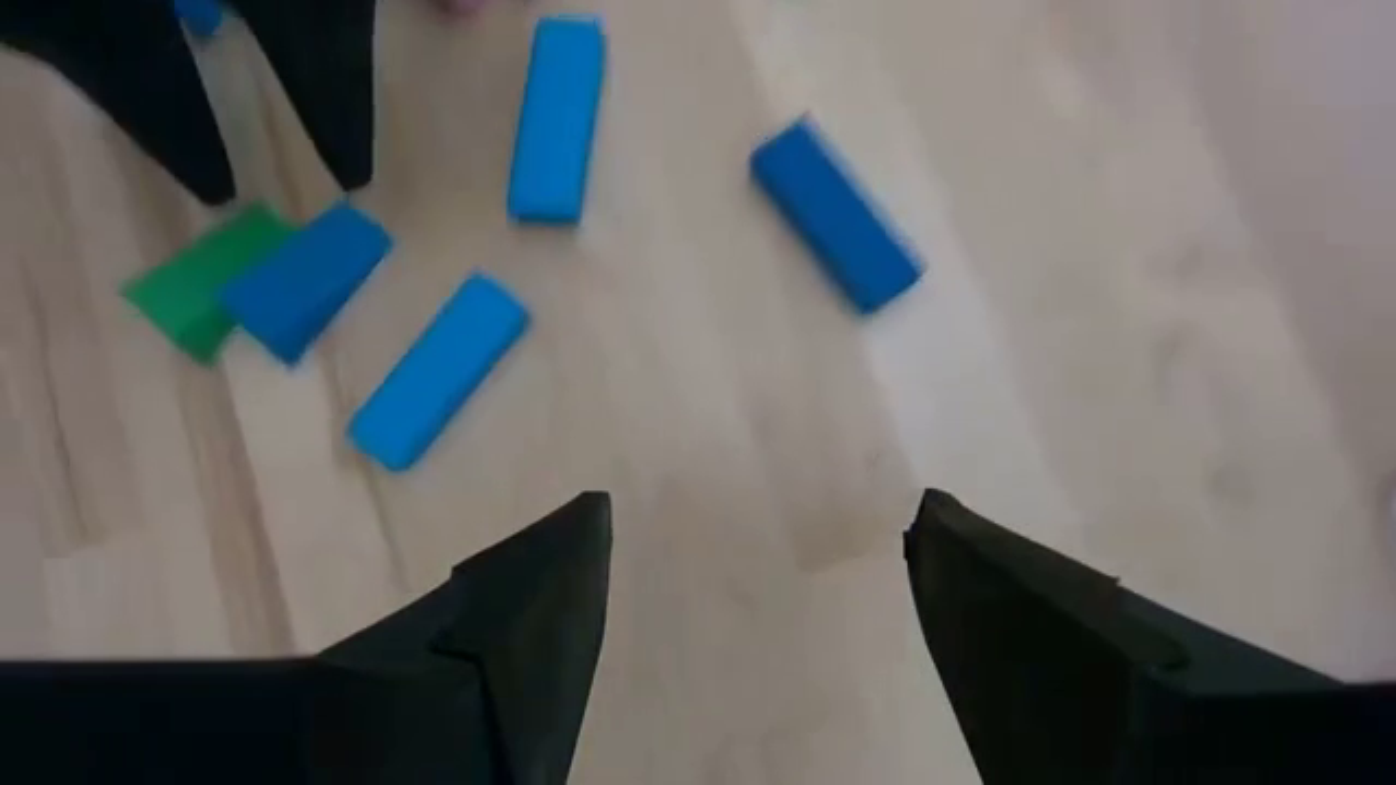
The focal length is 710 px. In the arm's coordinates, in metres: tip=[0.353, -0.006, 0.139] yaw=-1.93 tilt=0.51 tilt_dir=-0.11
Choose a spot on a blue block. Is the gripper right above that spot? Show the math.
Blue block: pixel (869, 262)
Spot straight below the gripper: (783, 502)
Error right in the picture ≈ 0.031 m
Error up in the picture ≈ 0.083 m
Picture right, in the arm's axes = (cos(yaw), sin(yaw)) = (cos(-1.93), sin(-1.93)) = (-0.352, -0.936)
Picture up, in the arm's axes = (-sin(yaw), cos(yaw)) = (0.936, -0.352)
Move = error right × picture right + error up × picture up = 0.031 × (-0.352, -0.936) + 0.083 × (0.936, -0.352) = (0.067, -0.058) m
New position = tip + move = (0.353, -0.006) + (0.067, -0.058) = (0.420, -0.064) m
Length of the move = √(0.067² + (-0.058)²) = 0.089 m
Lined up (within 0.02 m)? 0.089 ≥ 0.02, so no
